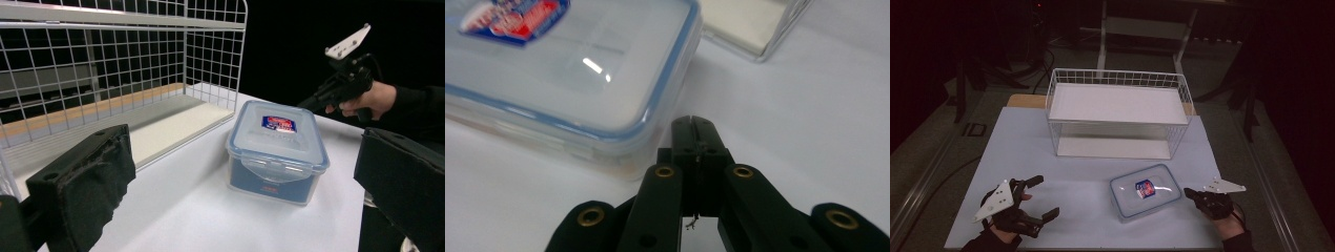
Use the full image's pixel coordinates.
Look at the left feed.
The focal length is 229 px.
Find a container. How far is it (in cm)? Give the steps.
Position in the image: (276, 149)
Edge pixels: (228, 139), (328, 163)
Size in pixels = √((328 − 228)² + (163 − 139)²) = 103 px
Real size ≈ 12.5 cm
Distance from the camera = focal length × real size / size in pixels = 229 × 12.5 / 103 = 27.8 cm
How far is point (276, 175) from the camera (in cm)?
27.9
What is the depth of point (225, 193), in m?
0.299
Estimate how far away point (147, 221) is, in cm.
24.9
